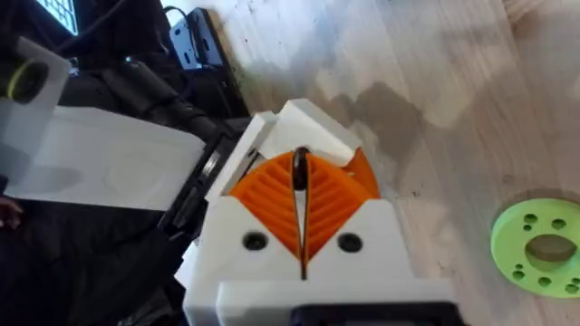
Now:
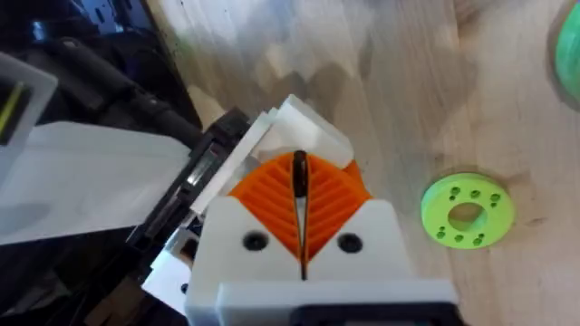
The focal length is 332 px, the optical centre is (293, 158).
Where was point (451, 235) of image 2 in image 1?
[533, 277]
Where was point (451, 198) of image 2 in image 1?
[526, 228]
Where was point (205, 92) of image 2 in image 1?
hidden
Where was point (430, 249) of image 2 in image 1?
[508, 293]
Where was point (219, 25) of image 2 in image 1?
[275, 57]
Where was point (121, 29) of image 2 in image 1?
[200, 66]
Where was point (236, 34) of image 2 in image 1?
[290, 63]
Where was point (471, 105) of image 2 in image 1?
[541, 115]
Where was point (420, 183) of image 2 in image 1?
[488, 210]
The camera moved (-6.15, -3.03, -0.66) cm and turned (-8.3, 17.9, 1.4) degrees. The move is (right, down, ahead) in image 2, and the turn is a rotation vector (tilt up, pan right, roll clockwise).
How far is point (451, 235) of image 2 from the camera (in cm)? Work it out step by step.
In image 1: (533, 277)
Lens distortion: small
With the camera's turn undone = (533, 277) rotated by (8.3, -17.9, -1.4) degrees = (397, 208)
Parallax in x = 397 - 451 = -54 px
Pixels from centre = 397 - 293 = 104 px
Depth = (focal length * move right - pixels from centre * move ahead) / parallax = (332 * (-6.15) - 104 * (-0.66)) / (-54) = (-2041.8 - (-68.64)) / (-54) = -1973.16 / (-54) = 36.5 cm
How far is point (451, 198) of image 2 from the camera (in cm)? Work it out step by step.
In image 1: (526, 228)
Lens distortion: small
With the camera's turn undone = (526, 228) rotated by (8.3, -17.9, -1.4) degrees = (394, 169)
Parallax in x = 394 - 451 = -57 px
Pixels from centre = 394 - 293 = 101 px
Depth = (focal length * move right - pixels from centre * move ahead) / parallax = (332 * (-6.15) - 101 * (-0.66)) / (-57) = (-2041.8 - (-66.66)) / (-57) = -1975.14 / (-57) = 34.7 cm
